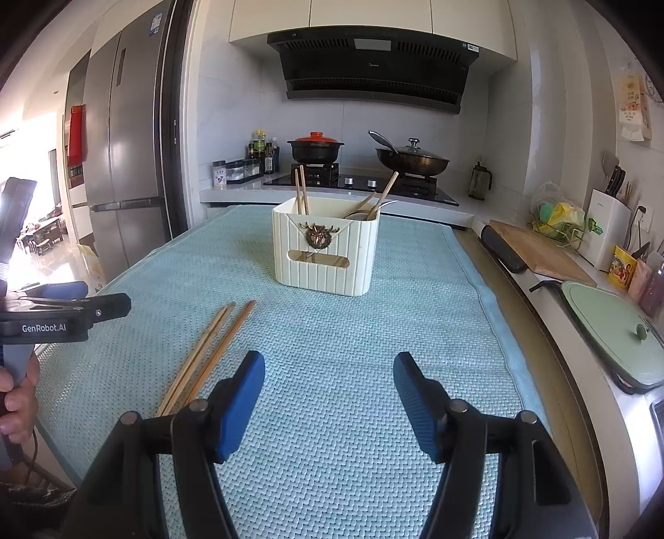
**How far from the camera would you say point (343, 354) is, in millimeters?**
300 millimeters

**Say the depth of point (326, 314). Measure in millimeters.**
356 millimeters

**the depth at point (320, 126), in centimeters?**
117.6 centimeters

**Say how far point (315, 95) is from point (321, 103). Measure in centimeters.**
9.2 centimeters

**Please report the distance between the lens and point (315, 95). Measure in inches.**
40.0 inches

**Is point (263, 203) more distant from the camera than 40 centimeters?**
yes

